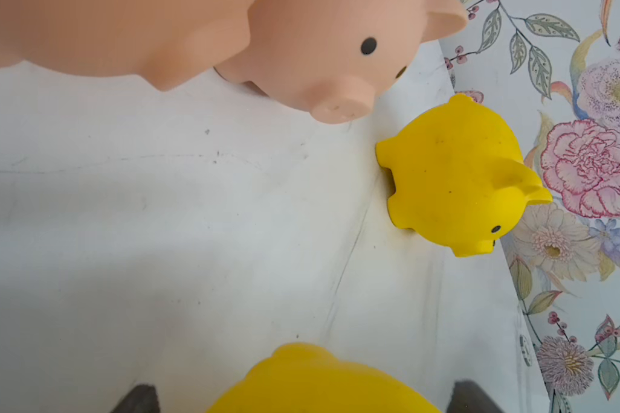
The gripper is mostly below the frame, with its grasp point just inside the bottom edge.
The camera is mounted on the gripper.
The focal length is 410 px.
fingertip approach distance the yellow piggy bank seen at (x=465, y=181): 20 cm
fingers to the pink piggy bank seen at (x=348, y=8) forward along the tool axis: 11 cm
tool-frame planar gripper move to the pink piggy bank seen at (x=348, y=8): 2 cm right, 7 cm up
the yellow piggy bank seen at (x=465, y=181) lateral side relative to the gripper: Right
